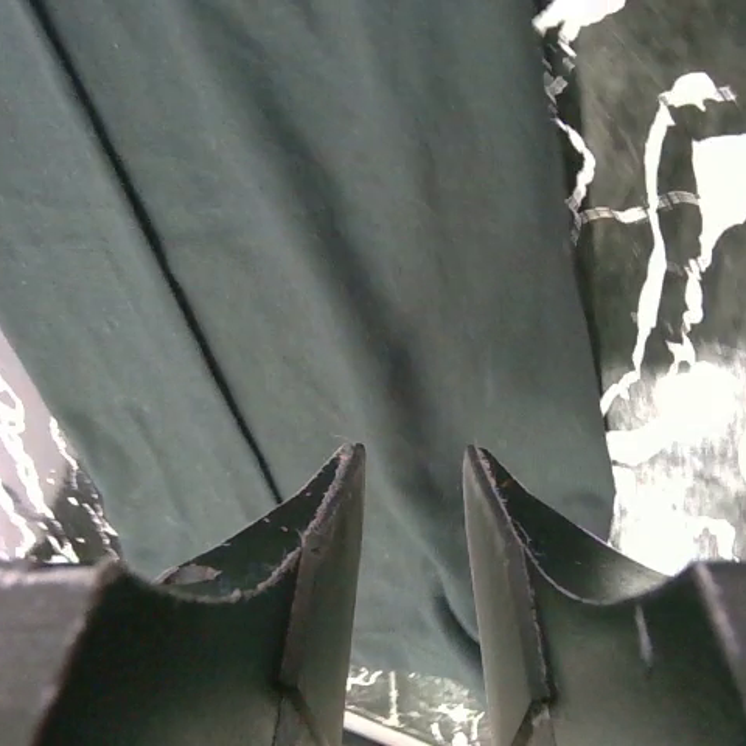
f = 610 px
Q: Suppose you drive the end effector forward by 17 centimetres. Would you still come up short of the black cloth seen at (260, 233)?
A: No
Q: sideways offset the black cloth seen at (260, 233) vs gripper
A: 4.6 centimetres left or so.
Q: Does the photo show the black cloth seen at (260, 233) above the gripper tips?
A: Yes.
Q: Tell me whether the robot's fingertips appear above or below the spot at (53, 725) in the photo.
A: The robot's fingertips appear above the spot at (53, 725) in the photo.
